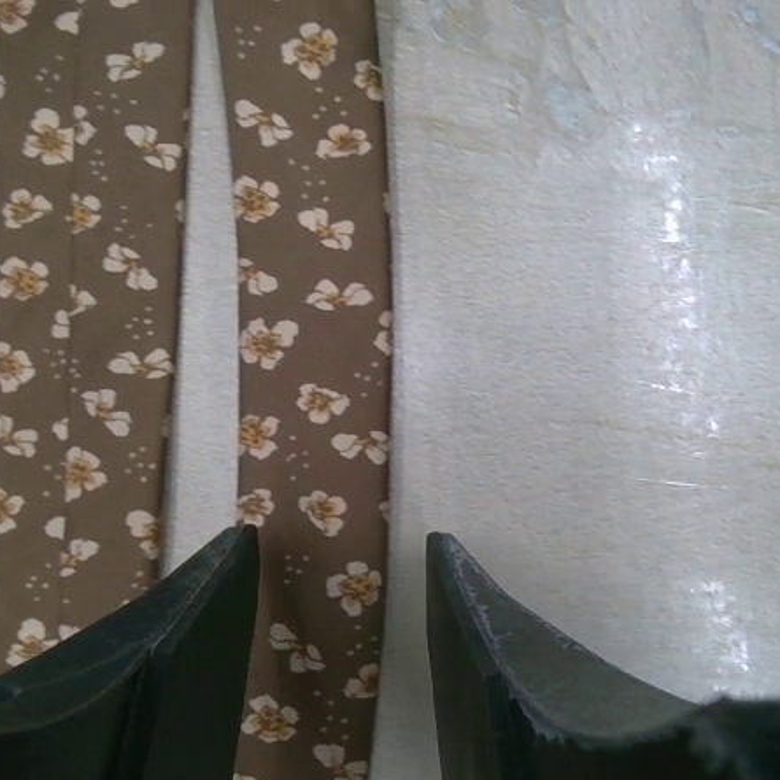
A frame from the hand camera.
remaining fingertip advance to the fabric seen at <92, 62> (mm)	90
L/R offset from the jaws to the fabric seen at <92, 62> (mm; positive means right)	-56
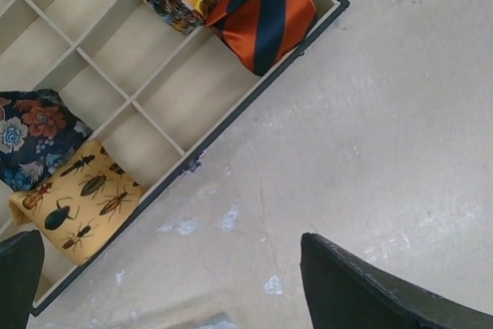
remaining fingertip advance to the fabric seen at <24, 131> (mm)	135
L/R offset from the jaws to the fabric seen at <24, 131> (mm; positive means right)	-107
